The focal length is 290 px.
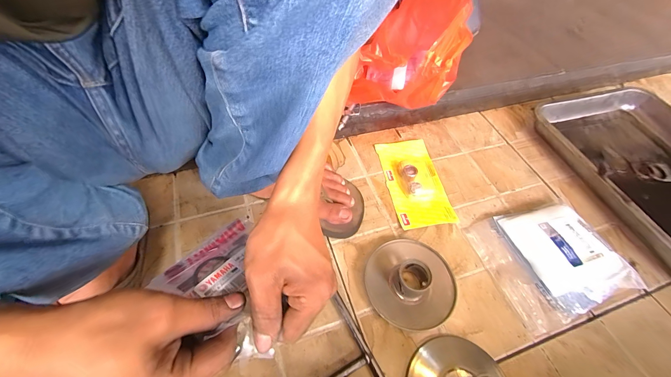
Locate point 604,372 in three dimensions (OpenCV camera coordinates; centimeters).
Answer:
(32.1, 21.9, 34.5)

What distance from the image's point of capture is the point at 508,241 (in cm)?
42.7

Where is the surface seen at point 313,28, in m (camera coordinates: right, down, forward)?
(-0.011, -0.080, 0.144)

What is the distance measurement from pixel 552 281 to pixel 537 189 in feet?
0.594

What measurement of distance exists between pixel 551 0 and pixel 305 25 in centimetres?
130.1

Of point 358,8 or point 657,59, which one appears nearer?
point 358,8

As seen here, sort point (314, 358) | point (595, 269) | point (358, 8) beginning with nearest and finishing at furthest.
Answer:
point (358, 8) < point (314, 358) < point (595, 269)

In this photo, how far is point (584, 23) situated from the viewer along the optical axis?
2.877ft

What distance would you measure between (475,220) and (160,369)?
0.433 m

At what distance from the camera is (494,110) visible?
629 mm

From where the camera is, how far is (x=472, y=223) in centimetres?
45.1

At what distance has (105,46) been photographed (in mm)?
225

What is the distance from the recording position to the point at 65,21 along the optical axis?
0.627 feet

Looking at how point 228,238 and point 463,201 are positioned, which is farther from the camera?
point 463,201

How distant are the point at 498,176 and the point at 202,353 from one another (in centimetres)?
51.4

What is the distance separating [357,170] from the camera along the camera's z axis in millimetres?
500

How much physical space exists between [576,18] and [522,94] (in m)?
0.498

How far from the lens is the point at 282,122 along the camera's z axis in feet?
0.692

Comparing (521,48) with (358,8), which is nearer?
(358,8)

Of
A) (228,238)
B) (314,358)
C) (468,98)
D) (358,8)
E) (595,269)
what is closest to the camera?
(358,8)

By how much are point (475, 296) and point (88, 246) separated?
43.0cm

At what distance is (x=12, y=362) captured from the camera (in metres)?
0.158

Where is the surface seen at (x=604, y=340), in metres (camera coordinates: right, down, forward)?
(0.339, 0.192, 0.365)
